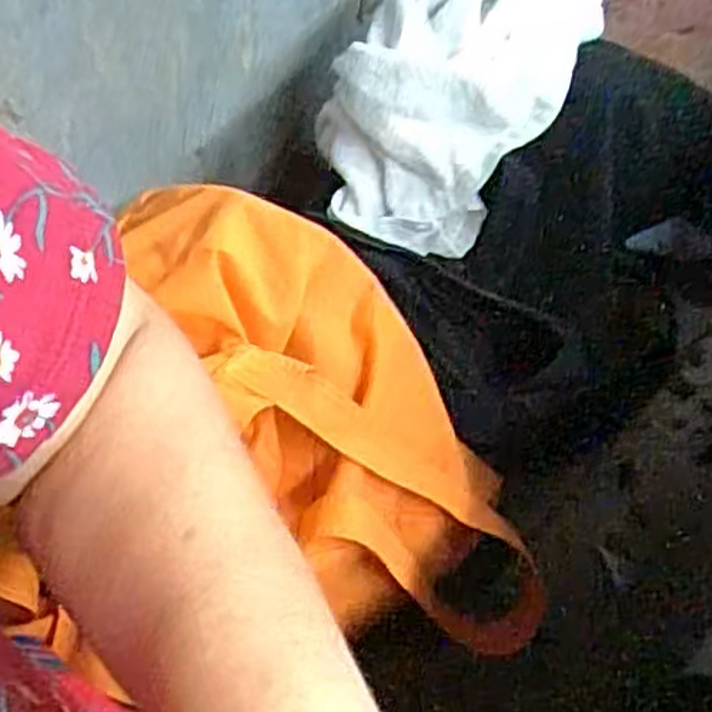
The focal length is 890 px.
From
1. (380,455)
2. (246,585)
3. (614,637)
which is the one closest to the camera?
(246,585)

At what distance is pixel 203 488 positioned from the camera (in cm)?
25.8

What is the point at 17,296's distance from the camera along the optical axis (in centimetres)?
22.6

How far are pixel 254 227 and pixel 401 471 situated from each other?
0.15m

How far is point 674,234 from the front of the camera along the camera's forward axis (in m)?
0.61

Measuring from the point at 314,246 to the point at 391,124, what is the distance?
6.26 inches

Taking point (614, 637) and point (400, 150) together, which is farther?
point (614, 637)

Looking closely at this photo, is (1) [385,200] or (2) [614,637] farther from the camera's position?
(2) [614,637]

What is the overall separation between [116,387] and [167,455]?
0.03 metres

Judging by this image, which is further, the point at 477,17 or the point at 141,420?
the point at 477,17

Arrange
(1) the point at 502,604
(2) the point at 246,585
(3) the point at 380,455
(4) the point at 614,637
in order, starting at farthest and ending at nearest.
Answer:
(4) the point at 614,637
(1) the point at 502,604
(3) the point at 380,455
(2) the point at 246,585

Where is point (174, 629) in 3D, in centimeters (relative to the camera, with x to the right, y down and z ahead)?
(-4.7, 7.0, 22.7)

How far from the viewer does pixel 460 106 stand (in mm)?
564

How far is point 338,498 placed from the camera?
0.43 metres

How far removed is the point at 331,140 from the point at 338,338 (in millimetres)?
236

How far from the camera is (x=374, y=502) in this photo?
44.8 centimetres

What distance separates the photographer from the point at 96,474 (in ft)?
0.85

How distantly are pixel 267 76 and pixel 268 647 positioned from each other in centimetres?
54.9

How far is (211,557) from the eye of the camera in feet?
0.79

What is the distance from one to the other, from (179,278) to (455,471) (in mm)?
179

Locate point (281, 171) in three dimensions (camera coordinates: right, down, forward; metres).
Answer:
(-0.055, -0.135, 0.657)

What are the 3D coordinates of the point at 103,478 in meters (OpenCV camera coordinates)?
(-0.074, 0.036, 0.258)

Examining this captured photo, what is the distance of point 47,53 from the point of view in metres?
0.51
